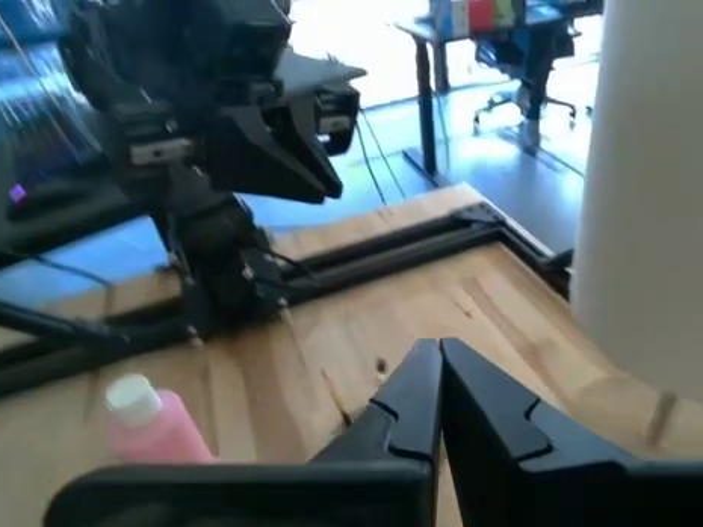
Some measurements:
From the image, the width of the white cap is estimated at 34mm.
